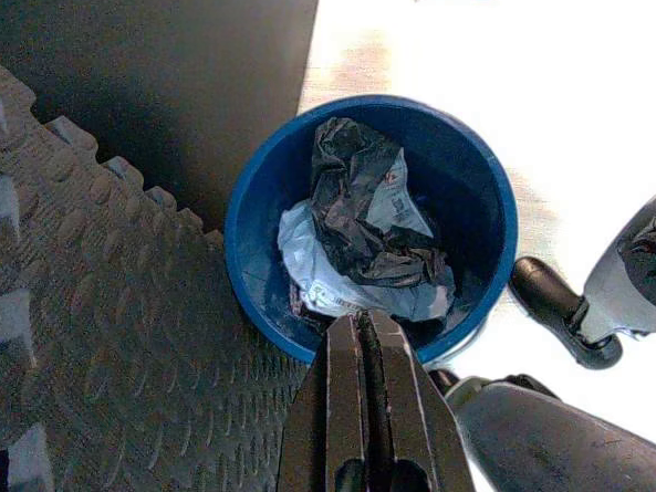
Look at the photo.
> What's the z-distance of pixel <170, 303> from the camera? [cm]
29.1 cm
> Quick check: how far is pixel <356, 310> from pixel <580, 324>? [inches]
11.4 in
